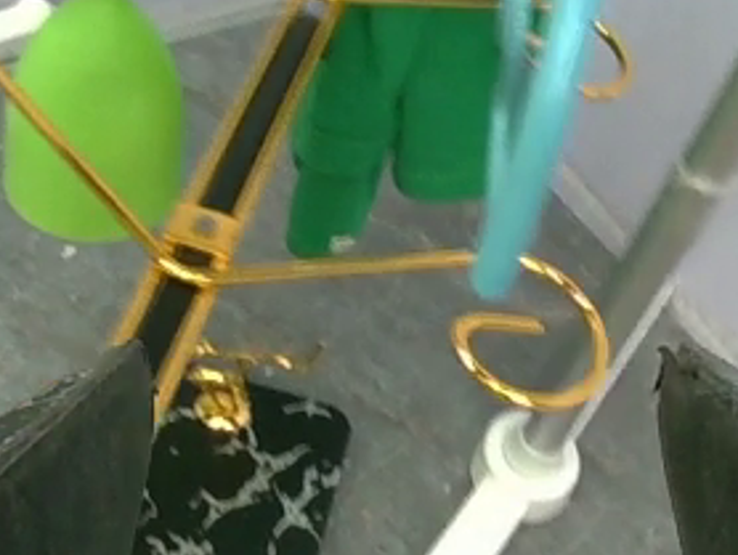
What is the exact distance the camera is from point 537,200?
24.2 centimetres

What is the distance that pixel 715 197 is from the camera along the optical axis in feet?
1.312

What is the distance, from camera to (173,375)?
0.275 metres

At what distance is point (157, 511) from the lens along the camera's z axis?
527mm

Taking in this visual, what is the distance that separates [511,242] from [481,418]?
0.389 metres

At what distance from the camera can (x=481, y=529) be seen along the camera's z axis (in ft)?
1.814

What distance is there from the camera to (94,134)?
1.459ft

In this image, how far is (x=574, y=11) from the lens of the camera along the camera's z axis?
0.228m

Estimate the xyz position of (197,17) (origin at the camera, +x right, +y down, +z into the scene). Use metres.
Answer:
(-0.133, -0.204, 0.812)

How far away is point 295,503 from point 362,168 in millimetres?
189

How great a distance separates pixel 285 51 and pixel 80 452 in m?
0.270

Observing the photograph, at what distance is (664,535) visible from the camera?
0.596 meters

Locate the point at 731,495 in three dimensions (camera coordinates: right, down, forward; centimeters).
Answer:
(4.0, 2.4, 11.4)

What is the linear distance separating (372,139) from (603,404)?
0.283 meters

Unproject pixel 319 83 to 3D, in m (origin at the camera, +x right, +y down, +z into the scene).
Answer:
(-0.020, -0.082, 0.440)

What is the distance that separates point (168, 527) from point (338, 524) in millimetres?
92

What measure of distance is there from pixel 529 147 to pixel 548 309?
1.511 feet

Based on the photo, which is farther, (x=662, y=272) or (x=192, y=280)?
(x=662, y=272)

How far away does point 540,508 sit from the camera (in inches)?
22.64
